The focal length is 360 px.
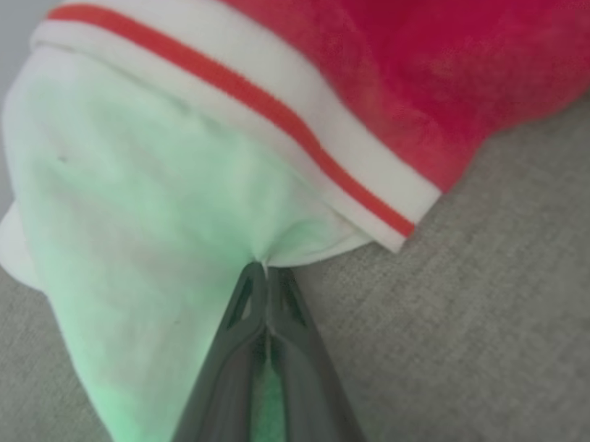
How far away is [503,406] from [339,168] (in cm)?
6.1

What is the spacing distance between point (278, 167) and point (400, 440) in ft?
0.217

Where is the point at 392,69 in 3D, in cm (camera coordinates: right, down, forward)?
(2.3, -3.6, 8.6)

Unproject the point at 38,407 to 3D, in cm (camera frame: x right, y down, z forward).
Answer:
(-9.3, 6.8, 12.2)

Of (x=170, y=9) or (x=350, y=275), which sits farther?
(x=350, y=275)

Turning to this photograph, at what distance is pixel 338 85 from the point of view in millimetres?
82

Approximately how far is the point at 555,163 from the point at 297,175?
0.058m

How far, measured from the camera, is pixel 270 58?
0.247 feet

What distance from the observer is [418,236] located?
3.52 inches

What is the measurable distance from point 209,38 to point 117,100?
0.025 metres

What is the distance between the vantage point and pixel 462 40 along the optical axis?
0.081 m

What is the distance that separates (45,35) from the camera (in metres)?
0.077

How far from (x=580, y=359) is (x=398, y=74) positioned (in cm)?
7.1

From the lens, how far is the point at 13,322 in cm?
14.2

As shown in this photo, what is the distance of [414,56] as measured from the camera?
0.084 metres

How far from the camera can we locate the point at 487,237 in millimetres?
84

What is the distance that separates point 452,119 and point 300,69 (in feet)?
0.127

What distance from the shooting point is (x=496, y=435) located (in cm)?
7.4

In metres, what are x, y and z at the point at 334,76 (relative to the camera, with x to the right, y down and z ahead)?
(0.009, -0.033, 0.081)
